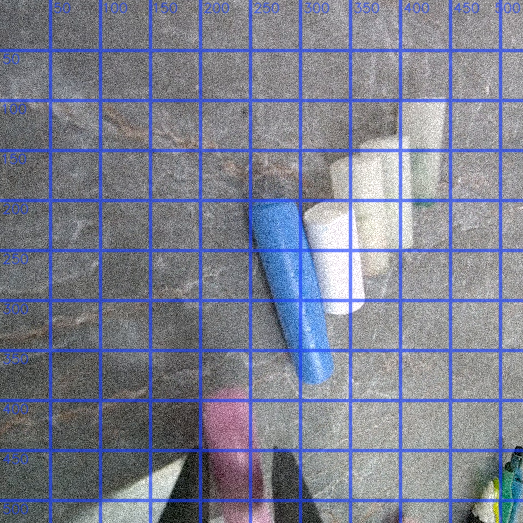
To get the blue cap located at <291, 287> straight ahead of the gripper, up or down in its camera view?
I'd say up.

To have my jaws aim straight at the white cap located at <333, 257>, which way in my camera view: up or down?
Camera frame says up.

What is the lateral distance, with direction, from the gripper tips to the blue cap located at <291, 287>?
For the blue cap located at <291, 287>: 0.015 metres to the right.

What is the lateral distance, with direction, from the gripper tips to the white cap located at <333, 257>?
Just about 0.028 metres to the right.

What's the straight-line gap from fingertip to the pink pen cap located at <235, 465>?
Approximately 0.002 metres.

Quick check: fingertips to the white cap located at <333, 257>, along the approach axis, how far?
0.035 metres from the fingertips.

